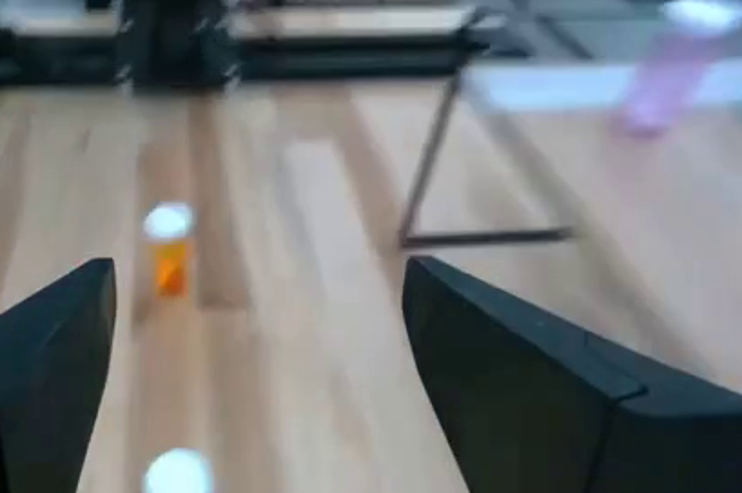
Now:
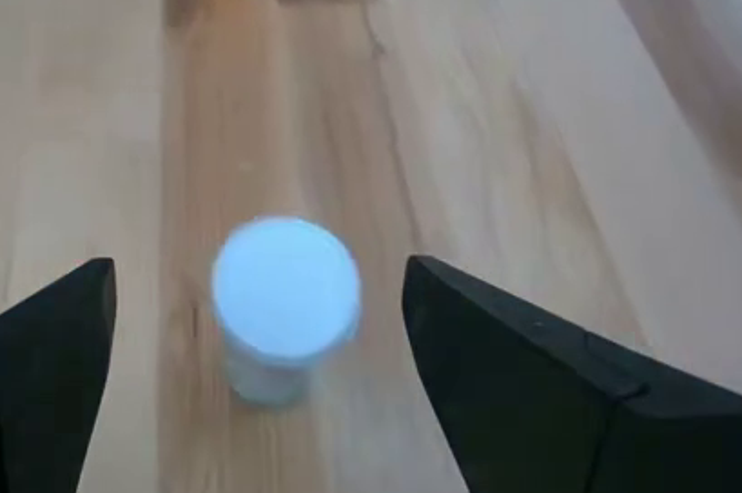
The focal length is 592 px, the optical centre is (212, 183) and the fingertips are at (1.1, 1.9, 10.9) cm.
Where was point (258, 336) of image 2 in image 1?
out of view
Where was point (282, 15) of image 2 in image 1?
[200, 316]
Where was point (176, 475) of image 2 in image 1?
out of view
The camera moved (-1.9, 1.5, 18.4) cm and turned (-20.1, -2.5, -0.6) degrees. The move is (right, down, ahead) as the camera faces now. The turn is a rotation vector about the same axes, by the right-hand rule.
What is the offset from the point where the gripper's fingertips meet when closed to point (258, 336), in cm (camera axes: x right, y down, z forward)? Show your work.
Same point in image 1: out of view, so can't triangulate
Depth by eye ≈ 10.0 cm
Right of the camera = (x - centre x) * depth / focal length = (258 - 212) * 10.0 / 592 = 0.8 cm
Down from the camera = (y - centre y) * depth / focal length = (336 - 183) * 10.0 / 592 = 2.6 cm
Offset = (right, down, depth) - fingertips = (0.8, 2.6, 10.0) - (1.1, 1.9, 10.9) = (-0.3, 0.7, -0.9) cm
Is that point where the fingertips would close? yes
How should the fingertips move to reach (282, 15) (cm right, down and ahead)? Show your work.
Same point in image 1: (200, 316)
Lens distortion: small
Corrected for the turn = (200, 316) rotated by (20.1, 2.5, 0.6) degrees = (226, 106)
Parallax in y = 106 - 15 = 91 px
Pixels from centre = 106 - 183 = -77 px
Depth = (focal length * move down - pixels from centre * move ahead) / parallax = (592 * 1.5 - (-77) * 18.4) / 91 = (888 - (-1416.8)) / 91 = 2304.8 / 91 = 25.3 cm
Right of the camera = (x - centre x) * depth / focal length = (282 - 212) * 25.3 / 592 = 3.0 cm
Down from the camera = (y - centre y) * depth / focal length = (15 - 183) * 25.3 / 592 = -7.2 cm
Offset = (right, down, depth) - fingertips = (3.0, -7.2, 25.3) - (1.1, 1.9, 10.9) = (1.9, -9.1, 14.4) cm
Is that point where the fingertips would close? no
